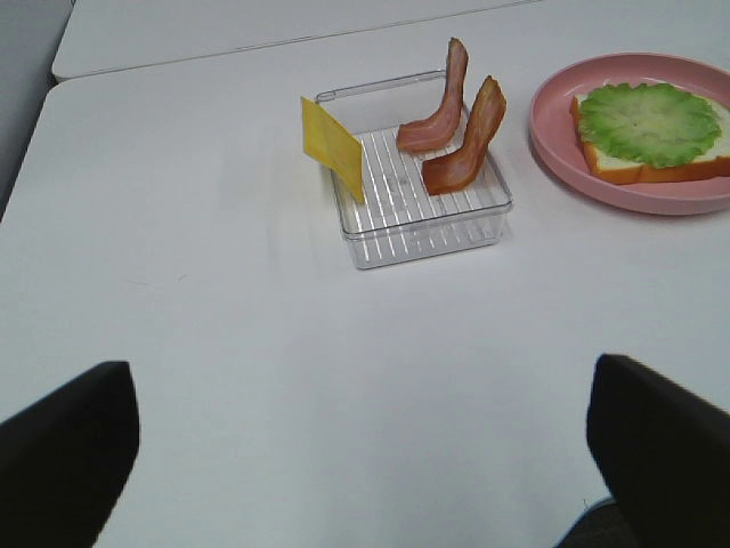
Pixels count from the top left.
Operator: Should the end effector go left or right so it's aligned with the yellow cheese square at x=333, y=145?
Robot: left
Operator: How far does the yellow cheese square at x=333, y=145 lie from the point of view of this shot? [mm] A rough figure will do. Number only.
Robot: 488
